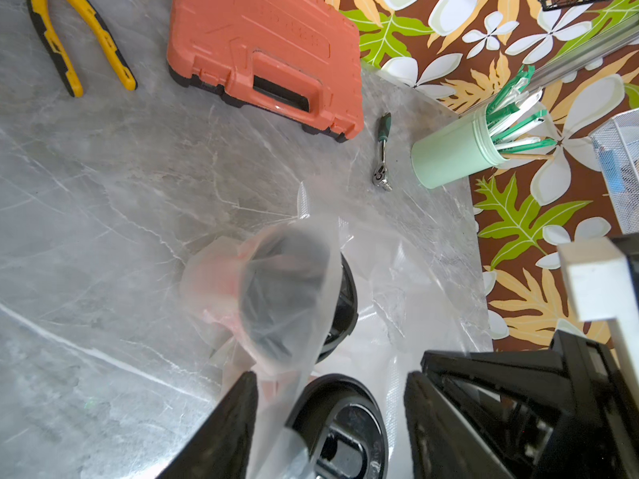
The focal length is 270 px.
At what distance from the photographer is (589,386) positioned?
136 millimetres

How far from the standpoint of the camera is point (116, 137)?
0.290 metres

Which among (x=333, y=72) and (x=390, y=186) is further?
(x=390, y=186)

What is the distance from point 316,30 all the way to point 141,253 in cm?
36.5

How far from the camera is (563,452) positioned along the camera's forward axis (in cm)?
13.0

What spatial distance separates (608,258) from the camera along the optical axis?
0.109 metres

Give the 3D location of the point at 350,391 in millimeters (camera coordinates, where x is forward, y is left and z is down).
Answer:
(192, -22, 101)

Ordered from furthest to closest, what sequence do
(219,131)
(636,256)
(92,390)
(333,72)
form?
(333,72) > (219,131) > (92,390) > (636,256)

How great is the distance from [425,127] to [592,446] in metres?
0.613

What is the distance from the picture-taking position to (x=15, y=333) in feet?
0.763

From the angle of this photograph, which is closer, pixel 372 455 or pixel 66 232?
pixel 372 455

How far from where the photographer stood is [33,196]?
0.250 meters

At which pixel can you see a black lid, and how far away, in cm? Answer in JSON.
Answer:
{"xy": [339, 430], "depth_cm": 17.2}

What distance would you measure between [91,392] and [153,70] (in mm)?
320

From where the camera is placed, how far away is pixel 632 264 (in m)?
0.104

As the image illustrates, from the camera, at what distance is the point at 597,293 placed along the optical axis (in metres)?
0.112

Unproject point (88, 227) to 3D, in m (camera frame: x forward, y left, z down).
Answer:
(0.267, 0.220, -0.011)

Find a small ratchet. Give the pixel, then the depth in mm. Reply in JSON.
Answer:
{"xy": [383, 153], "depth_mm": 498}

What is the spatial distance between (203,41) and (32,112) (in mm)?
170
